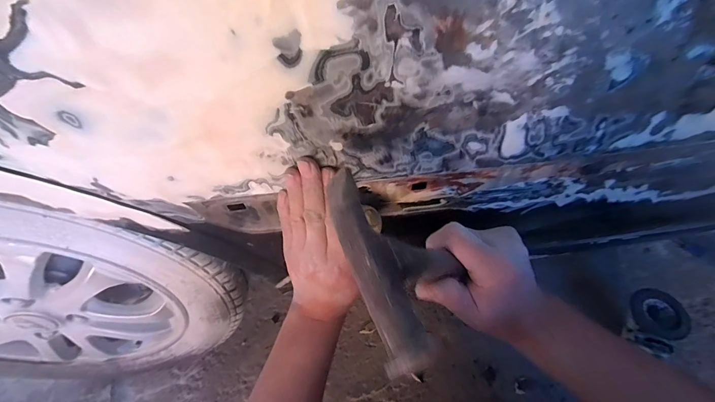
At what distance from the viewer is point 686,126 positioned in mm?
295

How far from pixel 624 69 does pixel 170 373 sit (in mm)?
898

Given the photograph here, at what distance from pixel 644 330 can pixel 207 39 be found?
85.0 centimetres

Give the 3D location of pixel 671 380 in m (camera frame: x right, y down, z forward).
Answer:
(0.230, 0.132, 0.253)

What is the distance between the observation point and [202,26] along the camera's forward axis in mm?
187

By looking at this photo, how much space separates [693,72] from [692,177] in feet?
0.622

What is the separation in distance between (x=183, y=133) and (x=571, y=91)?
27.4 centimetres

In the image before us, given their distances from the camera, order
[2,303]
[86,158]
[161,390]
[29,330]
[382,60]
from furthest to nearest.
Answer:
1. [161,390]
2. [29,330]
3. [2,303]
4. [86,158]
5. [382,60]

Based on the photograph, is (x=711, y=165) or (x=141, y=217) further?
(x=711, y=165)

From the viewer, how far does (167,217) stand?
0.305 m

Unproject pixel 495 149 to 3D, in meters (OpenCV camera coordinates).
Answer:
(0.114, -0.043, 0.285)

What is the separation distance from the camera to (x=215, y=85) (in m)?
0.212

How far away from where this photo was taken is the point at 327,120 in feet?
0.794

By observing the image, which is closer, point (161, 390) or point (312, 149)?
point (312, 149)

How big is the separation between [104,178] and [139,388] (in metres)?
0.680

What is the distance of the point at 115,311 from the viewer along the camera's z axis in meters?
0.529

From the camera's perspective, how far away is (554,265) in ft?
2.782

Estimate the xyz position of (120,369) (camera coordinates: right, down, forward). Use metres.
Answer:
(-0.482, 0.343, 0.701)

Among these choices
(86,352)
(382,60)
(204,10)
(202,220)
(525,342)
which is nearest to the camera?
(204,10)

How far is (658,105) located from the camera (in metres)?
0.272

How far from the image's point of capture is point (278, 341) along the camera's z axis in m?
0.338

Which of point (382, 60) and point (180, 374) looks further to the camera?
point (180, 374)

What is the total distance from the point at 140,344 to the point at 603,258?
1.020 metres
